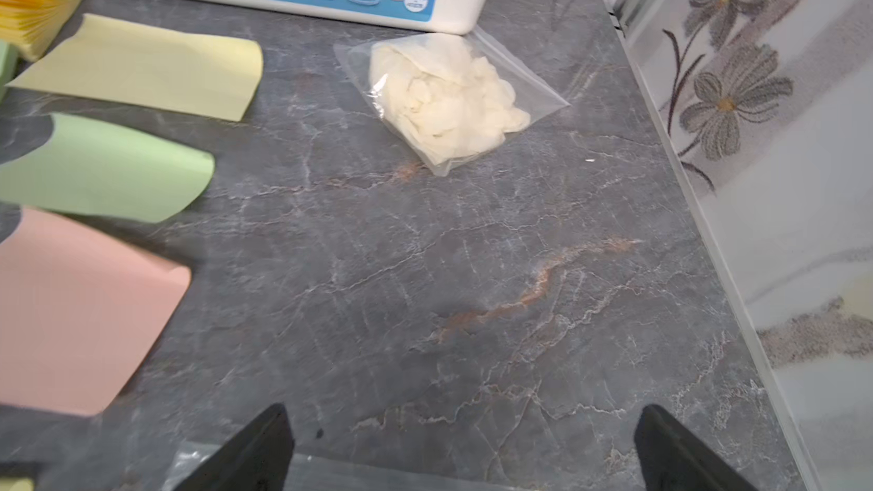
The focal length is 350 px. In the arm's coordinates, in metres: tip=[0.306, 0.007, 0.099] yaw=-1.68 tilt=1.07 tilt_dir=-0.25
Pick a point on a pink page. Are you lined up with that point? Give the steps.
Pink page: pixel (55, 311)
Going straight down, the gripper lands at: (414, 448)
Error right in the picture ~ -0.162 m
Error up in the picture ~ 0.044 m
Picture right, in the arm's axes = (cos(yaw), sin(yaw)) = (cos(-1.68), sin(-1.68)) = (-0.109, -0.994)
Picture up, in the arm's axes = (-sin(yaw), cos(yaw)) = (0.994, -0.109)
Move = error right * picture right + error up * picture up = -0.162 * (-0.109, -0.994) + 0.044 * (0.994, -0.109) = (0.061, 0.156) m
New position = tip + move = (0.306, 0.007) + (0.061, 0.156) = (0.367, 0.163) m
Length of the move = sqrt(0.061**2 + 0.156**2) = 0.168 m
Lined up (within 0.02 m)? 0.168 >= 0.02, so no
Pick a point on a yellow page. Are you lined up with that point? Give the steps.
Yellow page: pixel (141, 67)
Going straight down, the gripper lands at: (414, 448)
Error right in the picture ~ -0.193 m
Error up in the picture ~ 0.187 m
Picture right, in the arm's axes = (cos(yaw), sin(yaw)) = (cos(-1.68), sin(-1.68)) = (-0.109, -0.994)
Picture up, in the arm's axes = (-sin(yaw), cos(yaw)) = (0.994, -0.109)
Move = error right * picture right + error up * picture up = -0.193 * (-0.109, -0.994) + 0.187 * (0.994, -0.109) = (0.207, 0.171) m
New position = tip + move = (0.306, 0.007) + (0.207, 0.171) = (0.513, 0.178) m
Length of the move = sqrt(0.207**2 + 0.171**2) = 0.268 m
Lined up (within 0.02 m)? 0.268 >= 0.02, so no
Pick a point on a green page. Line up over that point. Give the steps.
Green page: pixel (88, 170)
Going straight down, the gripper lands at: (414, 448)
Error right in the picture ~ -0.183 m
Error up in the picture ~ 0.111 m
Picture right, in the arm's axes = (cos(yaw), sin(yaw)) = (cos(-1.68), sin(-1.68)) = (-0.109, -0.994)
Picture up, in the arm's axes = (-sin(yaw), cos(yaw)) = (0.994, -0.109)
Move = error right * picture right + error up * picture up = -0.183 * (-0.109, -0.994) + 0.111 * (0.994, -0.109) = (0.130, 0.170) m
New position = tip + move = (0.306, 0.007) + (0.130, 0.170) = (0.436, 0.177) m
Length of the move = sqrt(0.130**2 + 0.170**2) = 0.214 m
Lined up already (within 0.02 m)? 0.214 >= 0.02, so no
